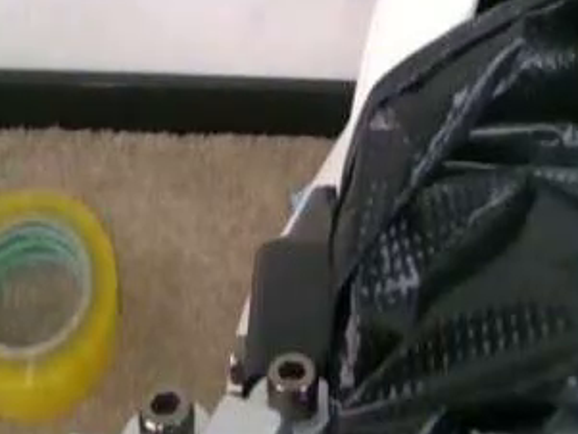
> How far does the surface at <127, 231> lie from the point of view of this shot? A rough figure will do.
About 519 millimeters.
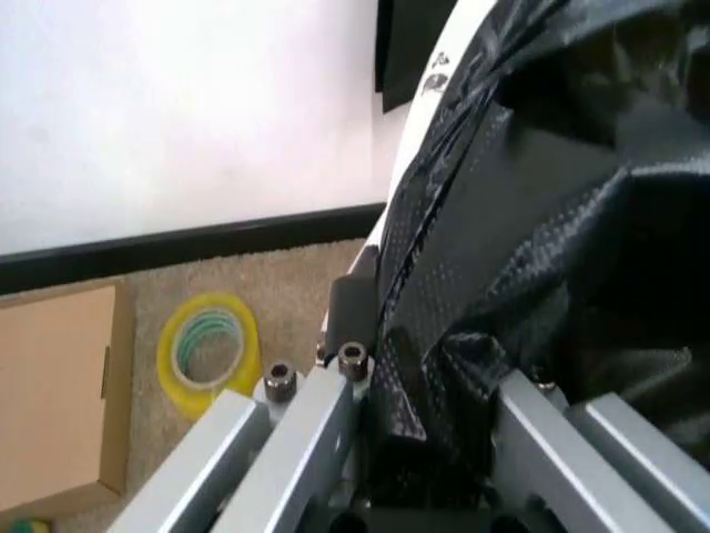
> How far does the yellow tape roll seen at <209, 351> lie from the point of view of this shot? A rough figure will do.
About 483 millimeters.
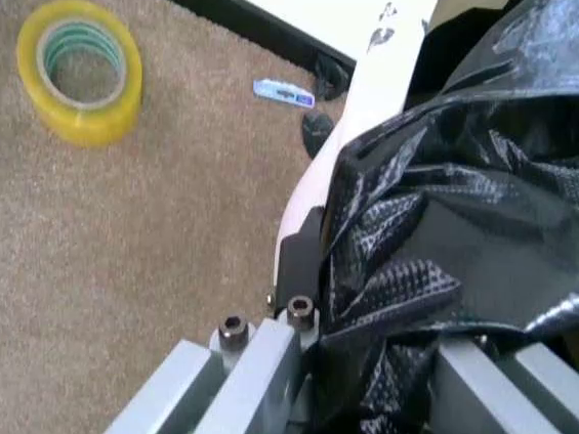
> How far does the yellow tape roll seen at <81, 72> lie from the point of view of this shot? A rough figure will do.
About 424 millimeters.
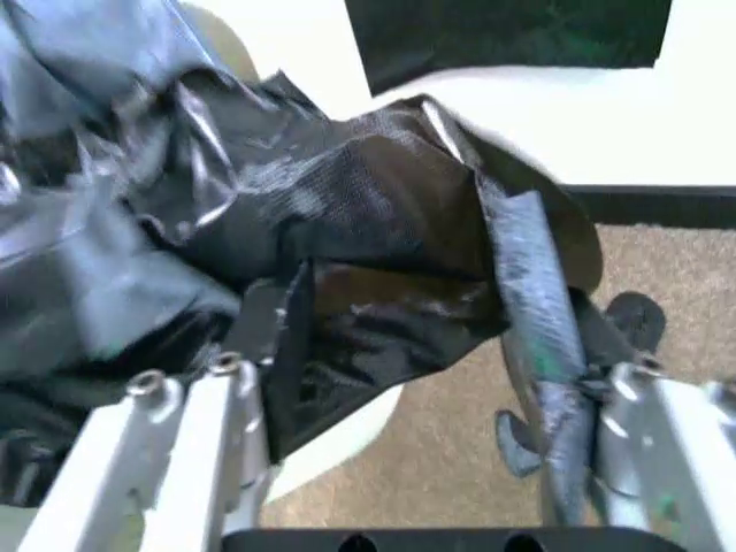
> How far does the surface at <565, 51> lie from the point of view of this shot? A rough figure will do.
About 376 millimeters.
